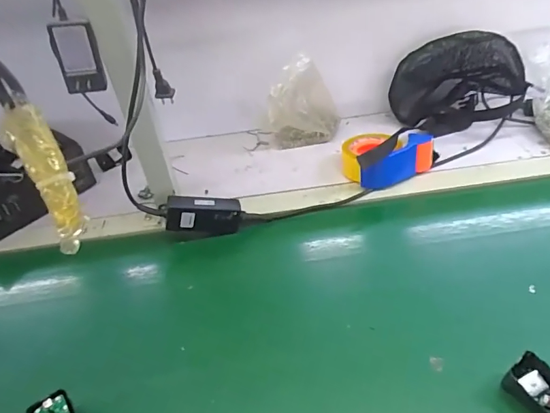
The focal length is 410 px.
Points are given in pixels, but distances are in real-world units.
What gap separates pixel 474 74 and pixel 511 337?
1.724 ft

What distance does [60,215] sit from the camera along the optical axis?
195mm

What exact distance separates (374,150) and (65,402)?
1.808 ft

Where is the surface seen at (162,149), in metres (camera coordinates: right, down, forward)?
(-0.170, -0.086, 0.615)

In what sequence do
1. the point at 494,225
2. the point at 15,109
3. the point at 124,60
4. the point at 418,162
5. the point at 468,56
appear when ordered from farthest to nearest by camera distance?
the point at 468,56 > the point at 418,162 > the point at 494,225 > the point at 124,60 > the point at 15,109

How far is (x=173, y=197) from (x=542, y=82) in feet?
2.503

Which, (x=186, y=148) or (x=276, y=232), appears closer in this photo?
(x=276, y=232)

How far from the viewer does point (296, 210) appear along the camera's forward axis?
0.695 m

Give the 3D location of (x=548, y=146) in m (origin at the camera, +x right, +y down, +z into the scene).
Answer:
(0.522, -0.114, 0.780)

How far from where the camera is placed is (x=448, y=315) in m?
0.629

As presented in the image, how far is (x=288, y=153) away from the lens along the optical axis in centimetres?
85.0

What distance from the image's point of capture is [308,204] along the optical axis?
2.309ft

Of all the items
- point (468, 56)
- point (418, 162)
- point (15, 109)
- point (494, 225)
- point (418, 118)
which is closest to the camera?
point (15, 109)

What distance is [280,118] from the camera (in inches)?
31.40

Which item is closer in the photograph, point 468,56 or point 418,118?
point 468,56

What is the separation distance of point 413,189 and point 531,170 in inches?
8.21

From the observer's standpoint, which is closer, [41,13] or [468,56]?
[41,13]

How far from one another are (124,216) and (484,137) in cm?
71.5

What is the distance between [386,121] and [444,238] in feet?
1.201

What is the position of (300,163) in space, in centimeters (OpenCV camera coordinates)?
(5.2, -8.7, 82.6)

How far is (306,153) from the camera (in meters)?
0.844

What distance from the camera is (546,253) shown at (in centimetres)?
59.5

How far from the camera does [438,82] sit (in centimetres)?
86.6
